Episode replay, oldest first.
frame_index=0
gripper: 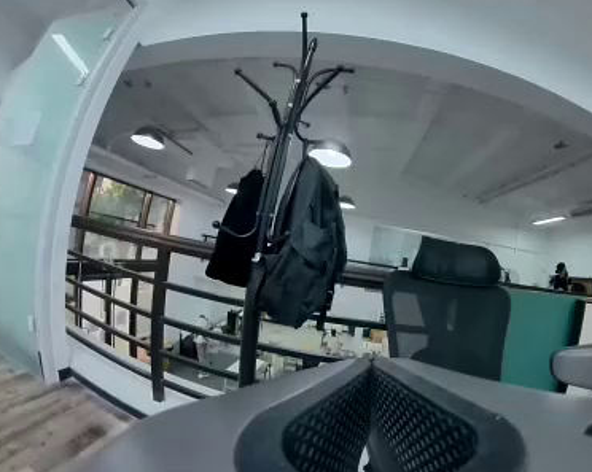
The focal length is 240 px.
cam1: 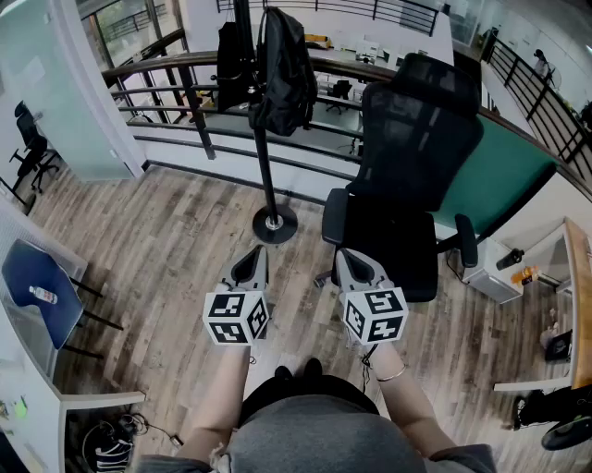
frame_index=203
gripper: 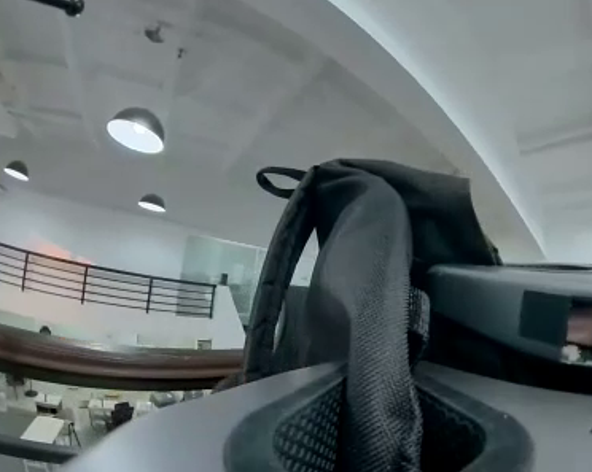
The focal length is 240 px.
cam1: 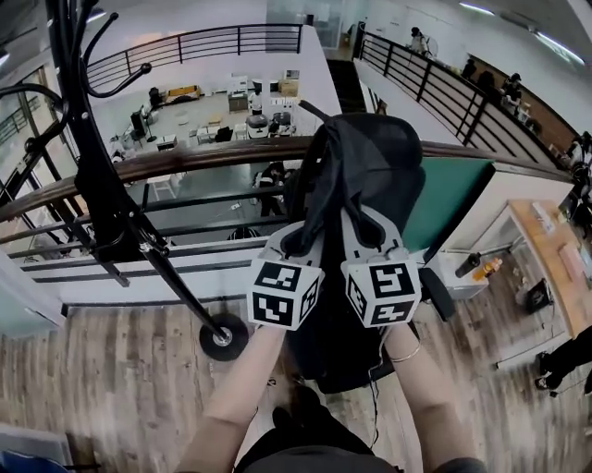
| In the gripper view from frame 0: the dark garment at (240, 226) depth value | 70.0 cm |
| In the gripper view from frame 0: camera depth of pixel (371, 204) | 562.8 cm |
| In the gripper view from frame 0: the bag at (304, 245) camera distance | 53.9 cm |
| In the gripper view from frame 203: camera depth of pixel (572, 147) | 180.2 cm |
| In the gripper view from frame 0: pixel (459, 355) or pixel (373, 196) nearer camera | pixel (459, 355) |
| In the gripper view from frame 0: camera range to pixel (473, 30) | 85.1 cm |
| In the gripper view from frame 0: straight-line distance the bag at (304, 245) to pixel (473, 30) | 151.3 cm |
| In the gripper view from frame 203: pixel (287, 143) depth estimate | 400.9 cm |
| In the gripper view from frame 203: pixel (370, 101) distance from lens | 277.7 cm |
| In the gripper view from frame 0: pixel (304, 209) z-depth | 58.0 cm |
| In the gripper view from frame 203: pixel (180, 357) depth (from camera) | 45.2 cm |
